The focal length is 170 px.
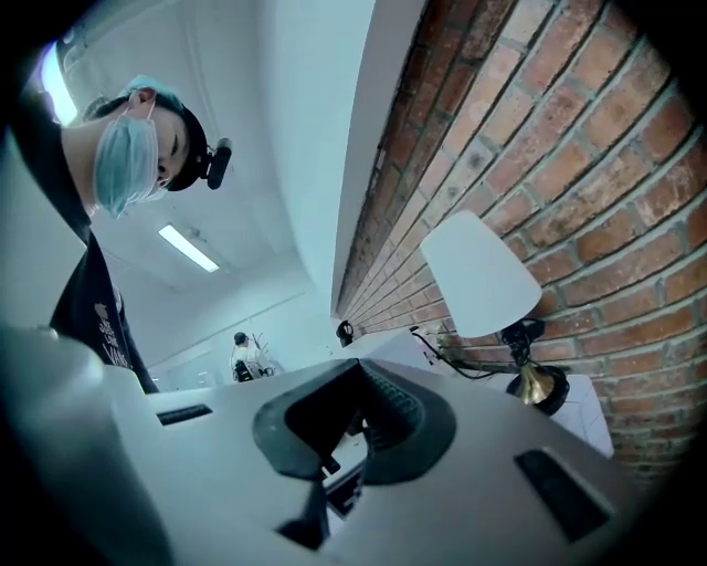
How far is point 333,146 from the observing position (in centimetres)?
39.6

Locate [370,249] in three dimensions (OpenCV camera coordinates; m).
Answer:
(0.066, -0.135, 0.789)

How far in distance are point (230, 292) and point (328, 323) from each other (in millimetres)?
2164

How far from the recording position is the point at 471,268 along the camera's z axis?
21.1 centimetres

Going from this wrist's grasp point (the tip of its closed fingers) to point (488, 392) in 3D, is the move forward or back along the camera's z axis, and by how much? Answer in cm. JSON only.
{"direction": "back", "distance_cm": 5.2}

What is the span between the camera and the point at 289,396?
0.064 meters

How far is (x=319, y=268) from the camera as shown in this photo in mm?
1507

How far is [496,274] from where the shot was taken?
0.189 meters

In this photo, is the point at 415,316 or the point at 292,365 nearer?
the point at 415,316

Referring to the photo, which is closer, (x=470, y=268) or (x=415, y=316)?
(x=470, y=268)

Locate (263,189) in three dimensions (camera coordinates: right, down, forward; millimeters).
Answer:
(-1220, -1148, 1871)

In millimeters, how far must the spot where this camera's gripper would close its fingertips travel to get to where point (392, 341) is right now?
259

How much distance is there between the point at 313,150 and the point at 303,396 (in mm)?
711

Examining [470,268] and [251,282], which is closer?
[470,268]

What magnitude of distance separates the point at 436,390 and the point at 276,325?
328.9cm

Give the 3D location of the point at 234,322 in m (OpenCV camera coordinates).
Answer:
(-2.369, 0.871, 2.764)

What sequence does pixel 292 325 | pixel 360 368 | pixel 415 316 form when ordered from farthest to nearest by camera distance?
1. pixel 292 325
2. pixel 415 316
3. pixel 360 368

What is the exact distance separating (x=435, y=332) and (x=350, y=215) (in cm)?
55.0

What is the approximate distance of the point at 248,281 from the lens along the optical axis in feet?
10.192

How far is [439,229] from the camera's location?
0.240 meters

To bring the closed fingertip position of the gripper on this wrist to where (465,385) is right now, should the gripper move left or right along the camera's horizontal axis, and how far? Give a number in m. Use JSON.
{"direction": "right", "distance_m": 0.061}

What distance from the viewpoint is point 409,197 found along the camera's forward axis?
436 mm

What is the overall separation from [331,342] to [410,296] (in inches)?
98.70

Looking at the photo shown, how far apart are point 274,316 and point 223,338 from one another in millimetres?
1147

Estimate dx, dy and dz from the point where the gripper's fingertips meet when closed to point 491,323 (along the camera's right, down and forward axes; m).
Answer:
(0.190, 0.010, 0.081)

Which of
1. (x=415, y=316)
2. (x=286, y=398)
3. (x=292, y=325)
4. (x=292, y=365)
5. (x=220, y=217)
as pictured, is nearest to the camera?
(x=286, y=398)

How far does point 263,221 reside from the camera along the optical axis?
234.5 centimetres
